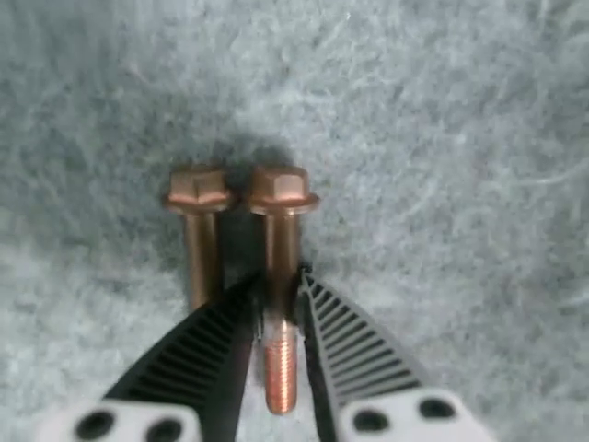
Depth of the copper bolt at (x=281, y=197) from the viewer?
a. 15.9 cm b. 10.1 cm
b
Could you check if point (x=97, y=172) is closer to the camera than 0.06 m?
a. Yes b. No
b
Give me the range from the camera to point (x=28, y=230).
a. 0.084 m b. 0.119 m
b
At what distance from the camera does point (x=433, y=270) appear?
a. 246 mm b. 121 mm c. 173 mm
b
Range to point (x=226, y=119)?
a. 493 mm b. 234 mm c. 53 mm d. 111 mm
d
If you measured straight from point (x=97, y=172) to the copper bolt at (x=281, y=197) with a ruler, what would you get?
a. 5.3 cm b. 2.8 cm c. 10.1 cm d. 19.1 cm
a
